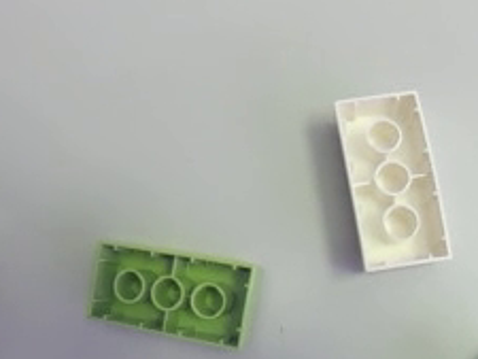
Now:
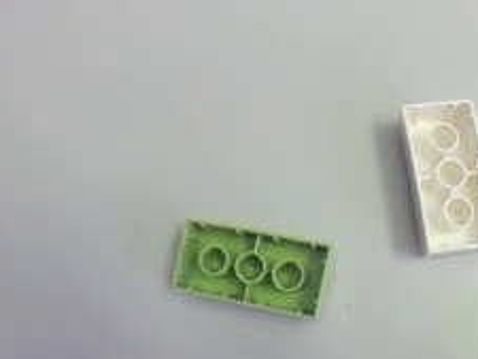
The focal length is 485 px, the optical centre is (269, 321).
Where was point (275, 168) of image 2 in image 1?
[198, 178]
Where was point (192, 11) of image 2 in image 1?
[113, 8]
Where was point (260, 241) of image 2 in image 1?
[177, 263]
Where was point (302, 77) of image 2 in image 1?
[228, 73]
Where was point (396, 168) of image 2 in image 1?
[333, 172]
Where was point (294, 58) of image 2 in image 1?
[219, 52]
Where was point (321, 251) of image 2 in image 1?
[244, 273]
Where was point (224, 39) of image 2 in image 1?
[145, 36]
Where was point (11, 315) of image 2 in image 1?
out of view
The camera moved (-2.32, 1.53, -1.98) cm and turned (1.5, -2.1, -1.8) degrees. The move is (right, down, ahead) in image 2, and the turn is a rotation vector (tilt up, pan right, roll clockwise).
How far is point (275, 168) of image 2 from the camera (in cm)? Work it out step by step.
Same point in image 1: (198, 178)
Lens distortion: too large to triangulate
Depth: about 21.5 cm
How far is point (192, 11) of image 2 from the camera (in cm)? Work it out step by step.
Same point in image 1: (113, 8)
Lens distortion: too large to triangulate
Depth: about 22.0 cm
